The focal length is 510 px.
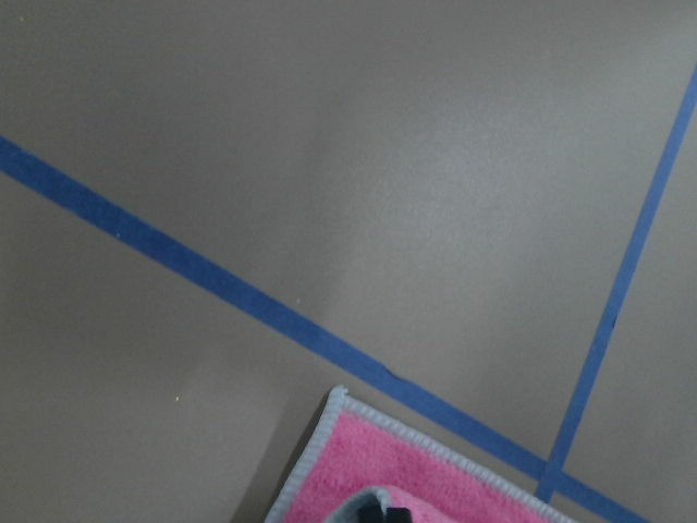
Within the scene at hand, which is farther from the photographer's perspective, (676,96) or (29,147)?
(676,96)

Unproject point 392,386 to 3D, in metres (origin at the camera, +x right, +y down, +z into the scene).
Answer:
(0.019, 0.052, 0.216)

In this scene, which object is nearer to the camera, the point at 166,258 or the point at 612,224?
the point at 166,258

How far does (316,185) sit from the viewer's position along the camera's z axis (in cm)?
20.9

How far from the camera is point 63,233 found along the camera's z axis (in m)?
0.176

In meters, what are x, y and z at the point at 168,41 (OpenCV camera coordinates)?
(-0.068, -0.084, 0.191)

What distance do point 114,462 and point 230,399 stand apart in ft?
0.145

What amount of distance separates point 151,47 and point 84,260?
0.273 ft

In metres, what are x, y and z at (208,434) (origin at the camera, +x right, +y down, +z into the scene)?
(-0.052, 0.064, 0.190)

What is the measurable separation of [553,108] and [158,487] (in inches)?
9.69

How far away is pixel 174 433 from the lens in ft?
0.609

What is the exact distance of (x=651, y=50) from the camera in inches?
11.13

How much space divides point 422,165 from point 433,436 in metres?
0.120

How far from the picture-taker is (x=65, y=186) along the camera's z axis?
0.580 ft

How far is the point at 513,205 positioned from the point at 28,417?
0.711 feet

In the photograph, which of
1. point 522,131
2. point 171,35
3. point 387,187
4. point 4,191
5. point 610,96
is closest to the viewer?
point 4,191

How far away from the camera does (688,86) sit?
0.292 metres

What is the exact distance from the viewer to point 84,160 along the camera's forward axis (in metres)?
0.179

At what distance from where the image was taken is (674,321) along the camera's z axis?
0.279m

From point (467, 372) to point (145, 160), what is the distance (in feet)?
0.531

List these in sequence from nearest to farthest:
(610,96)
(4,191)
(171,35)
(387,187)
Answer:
1. (4,191)
2. (171,35)
3. (387,187)
4. (610,96)

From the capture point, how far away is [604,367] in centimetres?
25.9

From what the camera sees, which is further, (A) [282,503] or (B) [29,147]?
(A) [282,503]
